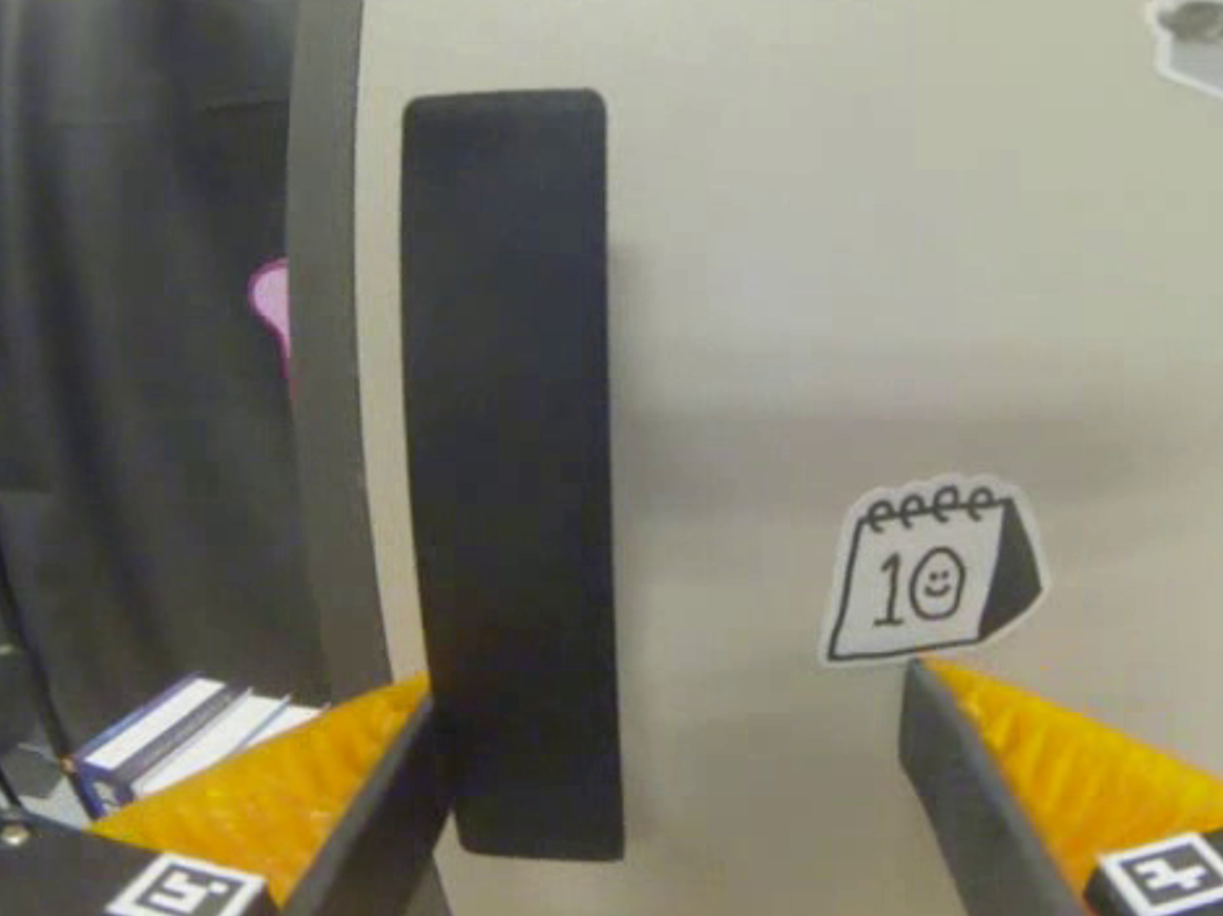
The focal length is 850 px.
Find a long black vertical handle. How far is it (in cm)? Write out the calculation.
Location: (496, 150)
Edges: (411, 480), (609, 474)
Size in the image = √((609 − 411)² + (480 − 474)²) = 198 px
Actual size ≈ 2.9 cm
Depth = focal length × actual size ÷ size in the image = 850 × 2.9 ÷ 198 = 12.4 cm
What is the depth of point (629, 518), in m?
0.150
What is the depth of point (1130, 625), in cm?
15.5
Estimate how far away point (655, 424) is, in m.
0.148
